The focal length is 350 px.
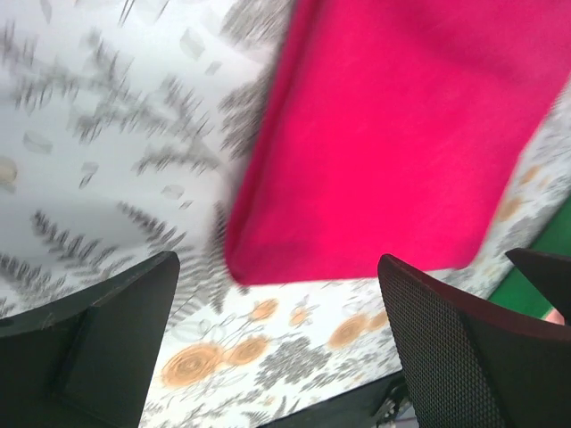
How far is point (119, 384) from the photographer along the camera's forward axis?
0.097 metres

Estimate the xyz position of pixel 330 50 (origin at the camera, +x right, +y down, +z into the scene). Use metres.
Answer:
(0.021, -0.067, 0.140)

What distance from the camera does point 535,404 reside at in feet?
0.197

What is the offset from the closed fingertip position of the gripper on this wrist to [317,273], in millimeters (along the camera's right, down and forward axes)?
(24, 14, 52)

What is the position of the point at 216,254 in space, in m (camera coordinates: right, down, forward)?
(-0.032, 0.019, 0.183)

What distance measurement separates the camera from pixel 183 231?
0.539 feet

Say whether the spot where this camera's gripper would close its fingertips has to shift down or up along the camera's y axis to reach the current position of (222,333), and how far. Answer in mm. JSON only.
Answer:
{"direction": "down", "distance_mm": 55}

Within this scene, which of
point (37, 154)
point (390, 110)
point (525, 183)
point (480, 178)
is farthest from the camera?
point (525, 183)

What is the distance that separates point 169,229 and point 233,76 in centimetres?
7.3

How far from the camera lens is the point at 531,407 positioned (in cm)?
6.1

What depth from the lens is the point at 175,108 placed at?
13.2 cm

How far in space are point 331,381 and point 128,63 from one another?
338 mm

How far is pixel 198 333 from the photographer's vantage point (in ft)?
0.687

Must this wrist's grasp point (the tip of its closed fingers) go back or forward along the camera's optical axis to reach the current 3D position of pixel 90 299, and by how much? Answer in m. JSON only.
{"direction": "back", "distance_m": 0.058}

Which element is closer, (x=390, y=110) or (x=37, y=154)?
(x=37, y=154)

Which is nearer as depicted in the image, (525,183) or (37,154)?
(37,154)

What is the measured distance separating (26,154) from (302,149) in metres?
0.102

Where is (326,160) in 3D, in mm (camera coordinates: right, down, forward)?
(23, -26, 164)

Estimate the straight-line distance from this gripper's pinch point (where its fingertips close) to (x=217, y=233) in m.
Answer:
0.040

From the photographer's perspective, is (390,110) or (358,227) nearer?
(390,110)

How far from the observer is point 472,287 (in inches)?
16.55

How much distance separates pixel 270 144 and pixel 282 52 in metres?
0.037

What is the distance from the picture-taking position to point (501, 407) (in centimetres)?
6.7

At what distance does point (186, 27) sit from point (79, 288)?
0.382 feet

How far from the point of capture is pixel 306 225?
0.176 metres

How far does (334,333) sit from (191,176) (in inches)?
8.17

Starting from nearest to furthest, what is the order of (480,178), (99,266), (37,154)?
(37,154)
(99,266)
(480,178)
